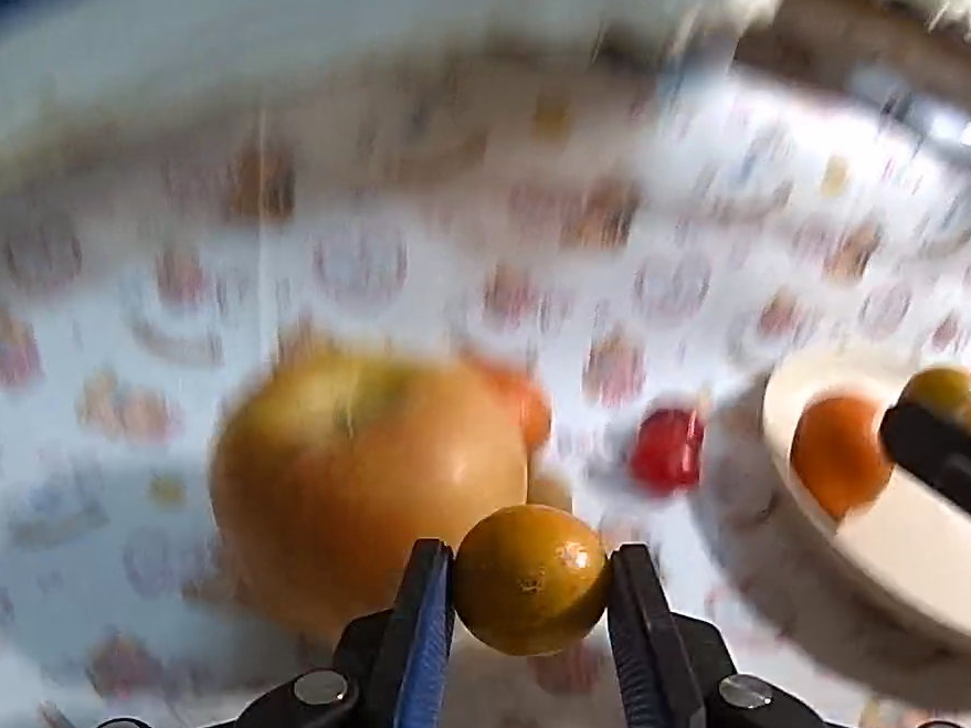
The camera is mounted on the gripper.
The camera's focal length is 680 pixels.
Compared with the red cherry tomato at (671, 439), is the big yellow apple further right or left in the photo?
left
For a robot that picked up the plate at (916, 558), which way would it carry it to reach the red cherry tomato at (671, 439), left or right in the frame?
left
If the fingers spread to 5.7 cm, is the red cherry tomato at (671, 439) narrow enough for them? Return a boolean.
True
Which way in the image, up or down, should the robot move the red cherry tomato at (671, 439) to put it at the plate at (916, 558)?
down
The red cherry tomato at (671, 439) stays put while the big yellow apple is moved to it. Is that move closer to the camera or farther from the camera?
farther
